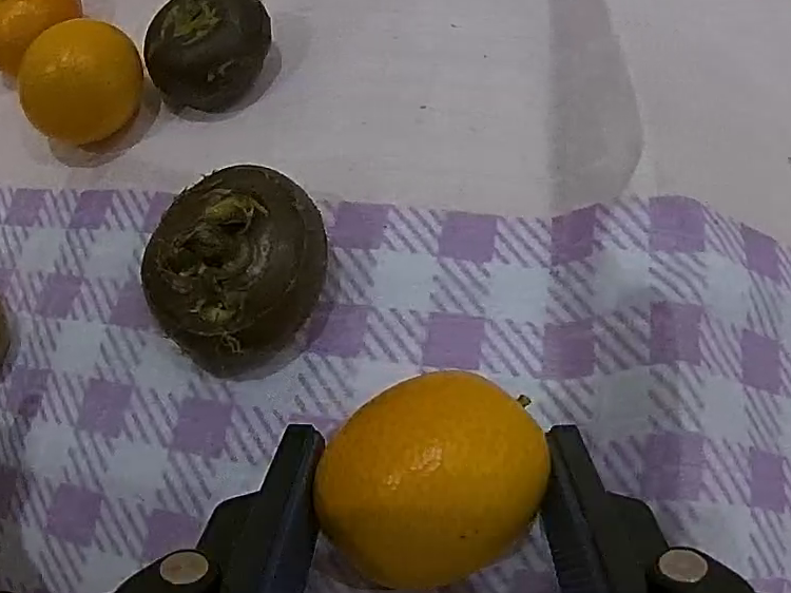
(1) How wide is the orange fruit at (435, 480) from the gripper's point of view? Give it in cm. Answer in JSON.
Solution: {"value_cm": 3.8}
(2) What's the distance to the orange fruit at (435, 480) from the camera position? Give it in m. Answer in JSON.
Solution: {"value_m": 0.094}
